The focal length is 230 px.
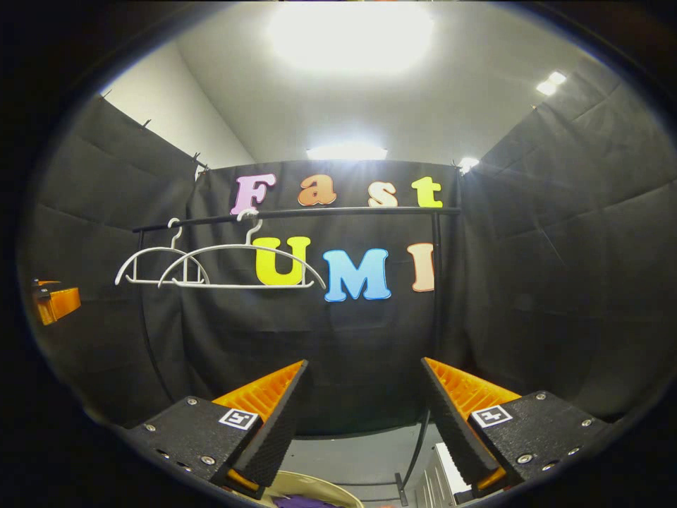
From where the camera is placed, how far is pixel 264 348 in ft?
3.288

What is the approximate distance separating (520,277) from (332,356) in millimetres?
942

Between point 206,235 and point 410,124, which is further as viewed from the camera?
point 410,124

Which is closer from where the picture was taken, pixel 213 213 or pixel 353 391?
pixel 353 391

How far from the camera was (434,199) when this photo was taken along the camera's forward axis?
49.28 inches

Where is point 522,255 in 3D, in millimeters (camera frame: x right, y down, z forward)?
(693, 3, 654)

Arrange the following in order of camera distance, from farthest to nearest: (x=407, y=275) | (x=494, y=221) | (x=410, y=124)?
(x=410, y=124) > (x=407, y=275) > (x=494, y=221)

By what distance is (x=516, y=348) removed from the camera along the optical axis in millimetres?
583

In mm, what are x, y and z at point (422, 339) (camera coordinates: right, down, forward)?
(429, 513, 1053)

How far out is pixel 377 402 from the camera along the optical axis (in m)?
0.965

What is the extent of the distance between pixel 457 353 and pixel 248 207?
1.502 m

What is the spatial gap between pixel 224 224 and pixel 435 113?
2.345 m

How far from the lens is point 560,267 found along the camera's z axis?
447mm

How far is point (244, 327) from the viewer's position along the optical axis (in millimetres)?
1020

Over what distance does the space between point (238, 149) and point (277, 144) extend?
53.9 cm

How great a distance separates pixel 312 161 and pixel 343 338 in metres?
1.190

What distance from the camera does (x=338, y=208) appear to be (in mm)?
455

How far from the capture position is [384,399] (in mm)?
971

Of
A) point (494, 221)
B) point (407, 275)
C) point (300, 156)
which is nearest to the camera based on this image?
point (494, 221)

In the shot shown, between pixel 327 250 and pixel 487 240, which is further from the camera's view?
pixel 327 250

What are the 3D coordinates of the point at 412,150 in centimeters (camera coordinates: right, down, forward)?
(93.5, -157.0, 260.4)

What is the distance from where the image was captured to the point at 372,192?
1.278m

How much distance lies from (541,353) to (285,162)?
1.690 m
